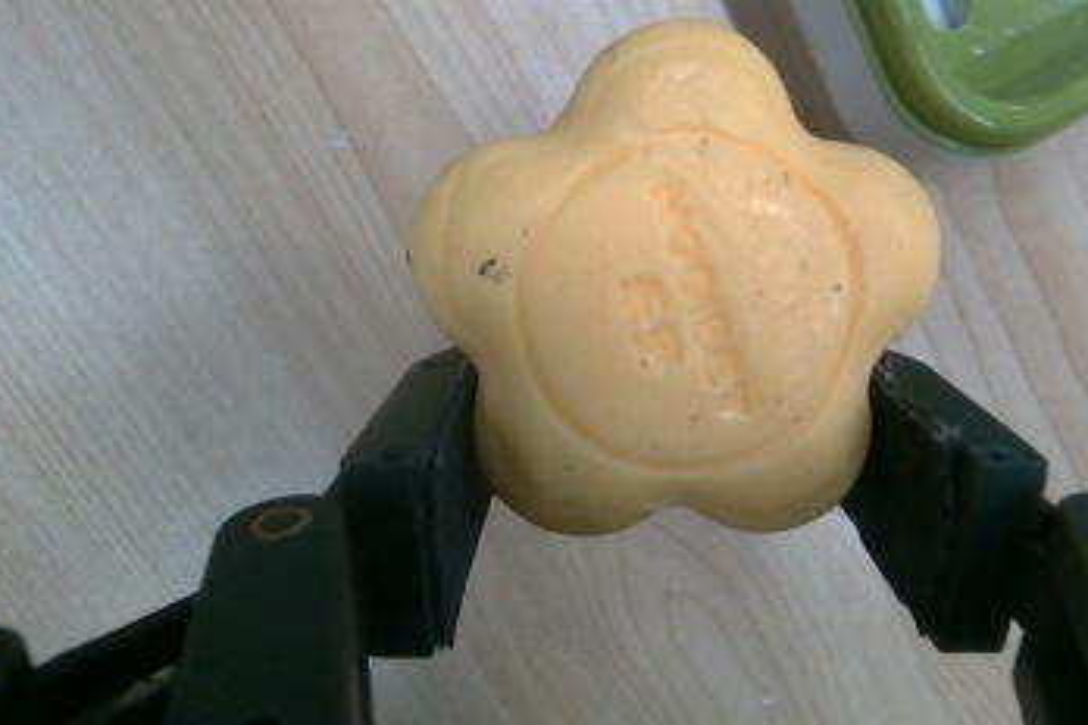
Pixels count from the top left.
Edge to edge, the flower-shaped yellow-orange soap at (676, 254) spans 5.2 cm.
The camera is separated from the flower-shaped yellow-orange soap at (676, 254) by 6.3 cm.
